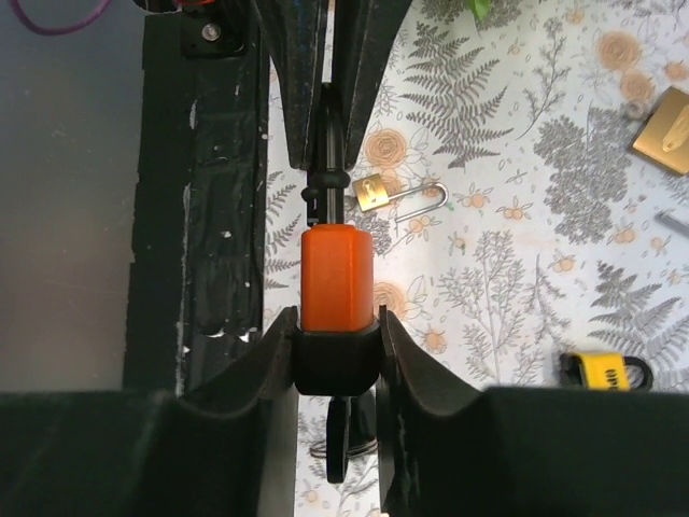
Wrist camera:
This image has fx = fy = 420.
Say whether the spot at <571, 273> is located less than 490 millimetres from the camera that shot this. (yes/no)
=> yes
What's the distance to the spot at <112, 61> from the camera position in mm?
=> 444
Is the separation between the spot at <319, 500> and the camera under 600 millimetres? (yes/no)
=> yes
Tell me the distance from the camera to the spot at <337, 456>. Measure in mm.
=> 131
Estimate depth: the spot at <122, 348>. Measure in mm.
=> 392
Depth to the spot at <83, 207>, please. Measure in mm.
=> 420
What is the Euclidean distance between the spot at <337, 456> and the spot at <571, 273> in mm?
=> 311
